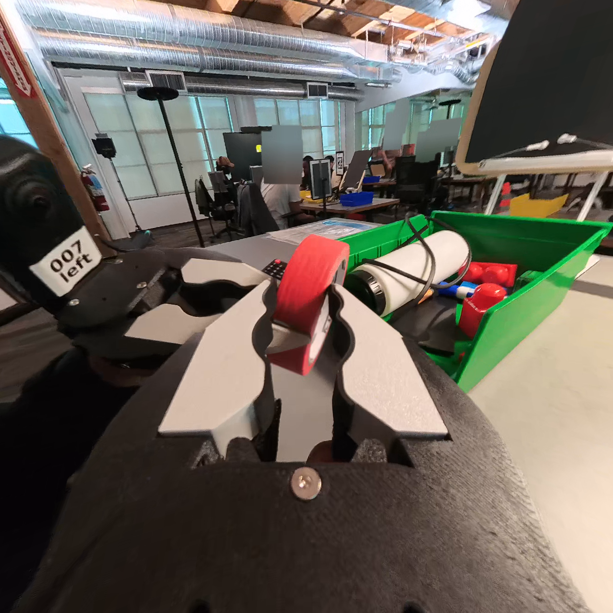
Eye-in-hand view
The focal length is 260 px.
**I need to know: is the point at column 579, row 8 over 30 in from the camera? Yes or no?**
no

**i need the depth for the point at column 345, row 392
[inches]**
approximately 3 in

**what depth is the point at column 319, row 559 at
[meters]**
approximately 0.04 m

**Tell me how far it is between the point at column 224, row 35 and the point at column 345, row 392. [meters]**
approximately 5.28 m

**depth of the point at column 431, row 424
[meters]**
approximately 0.07 m

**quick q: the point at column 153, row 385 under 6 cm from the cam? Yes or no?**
no

